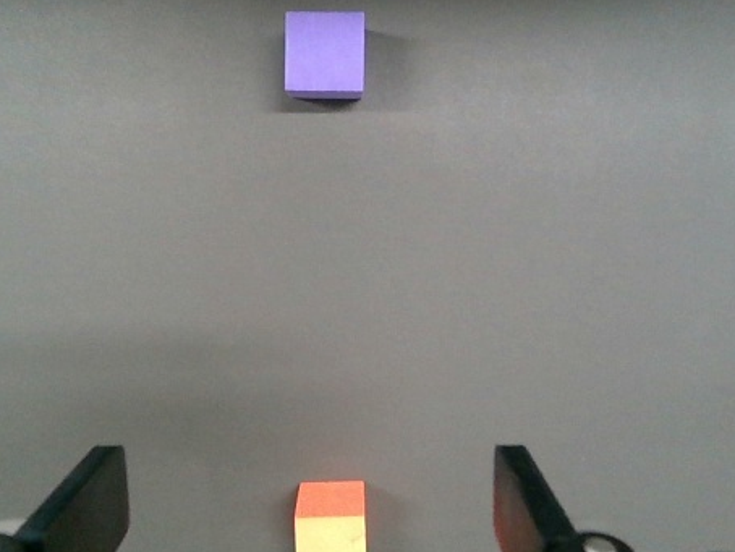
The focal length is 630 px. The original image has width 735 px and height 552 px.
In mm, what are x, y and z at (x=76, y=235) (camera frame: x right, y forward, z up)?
(-259, 544, 36)

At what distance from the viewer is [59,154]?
1.742ft

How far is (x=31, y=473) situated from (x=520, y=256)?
0.50m

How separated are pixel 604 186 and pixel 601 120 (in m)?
0.06

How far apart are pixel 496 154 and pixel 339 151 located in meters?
0.14

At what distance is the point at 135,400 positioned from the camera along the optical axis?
1.880ft

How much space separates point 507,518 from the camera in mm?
142

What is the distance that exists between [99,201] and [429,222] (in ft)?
0.96

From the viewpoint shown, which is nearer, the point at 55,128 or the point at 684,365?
the point at 55,128

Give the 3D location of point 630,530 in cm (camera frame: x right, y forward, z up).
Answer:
(24.7, 60.9, -23.9)

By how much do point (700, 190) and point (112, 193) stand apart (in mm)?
515

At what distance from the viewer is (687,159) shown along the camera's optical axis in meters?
0.55

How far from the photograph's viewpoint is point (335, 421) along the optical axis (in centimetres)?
58.2

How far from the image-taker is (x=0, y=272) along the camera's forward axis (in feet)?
1.80

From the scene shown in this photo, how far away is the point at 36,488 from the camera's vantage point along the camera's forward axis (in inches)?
23.06

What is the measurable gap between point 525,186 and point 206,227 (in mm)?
281

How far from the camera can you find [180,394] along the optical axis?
0.57 metres

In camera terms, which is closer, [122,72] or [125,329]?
[122,72]

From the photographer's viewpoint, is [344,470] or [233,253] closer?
[233,253]

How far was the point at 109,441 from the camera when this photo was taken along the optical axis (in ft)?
1.90

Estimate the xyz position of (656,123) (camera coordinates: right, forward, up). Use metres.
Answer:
(0.248, 0.542, 0.131)
